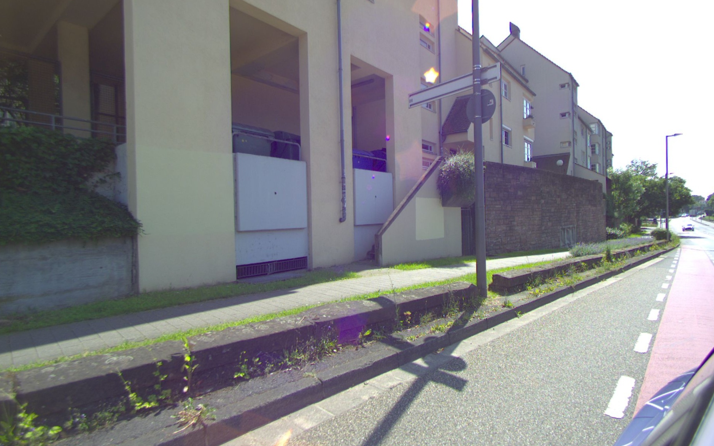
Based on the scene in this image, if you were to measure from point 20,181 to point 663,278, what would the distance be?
14344 millimetres

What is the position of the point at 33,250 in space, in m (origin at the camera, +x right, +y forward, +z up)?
(-4.54, 5.28, -0.38)

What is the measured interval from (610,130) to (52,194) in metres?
69.0

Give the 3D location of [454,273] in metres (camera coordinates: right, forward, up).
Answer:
(2.27, 8.83, -1.13)

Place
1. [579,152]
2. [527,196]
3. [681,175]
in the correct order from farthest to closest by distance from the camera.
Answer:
[681,175]
[579,152]
[527,196]

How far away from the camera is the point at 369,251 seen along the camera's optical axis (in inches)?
450

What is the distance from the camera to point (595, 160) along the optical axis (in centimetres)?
5186

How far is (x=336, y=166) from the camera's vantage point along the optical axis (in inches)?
401

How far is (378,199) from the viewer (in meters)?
11.7

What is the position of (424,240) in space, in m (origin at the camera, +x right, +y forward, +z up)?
(2.13, 12.02, -0.55)

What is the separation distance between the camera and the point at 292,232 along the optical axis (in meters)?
9.15

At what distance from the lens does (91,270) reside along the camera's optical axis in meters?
5.83

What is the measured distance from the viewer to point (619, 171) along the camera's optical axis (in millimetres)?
38011

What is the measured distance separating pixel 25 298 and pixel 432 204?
10.3 m

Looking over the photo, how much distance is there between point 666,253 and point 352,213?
1693 centimetres

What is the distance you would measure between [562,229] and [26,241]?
2146 centimetres

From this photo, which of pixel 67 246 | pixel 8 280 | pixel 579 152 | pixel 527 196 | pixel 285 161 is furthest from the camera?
pixel 579 152

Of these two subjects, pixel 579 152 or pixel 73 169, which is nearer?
pixel 73 169

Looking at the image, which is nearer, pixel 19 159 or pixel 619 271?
pixel 19 159

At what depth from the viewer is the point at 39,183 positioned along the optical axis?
19.6 feet

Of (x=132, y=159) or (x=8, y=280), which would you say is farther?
(x=132, y=159)

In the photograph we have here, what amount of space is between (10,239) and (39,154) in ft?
5.38

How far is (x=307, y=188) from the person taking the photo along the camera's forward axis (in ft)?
31.2
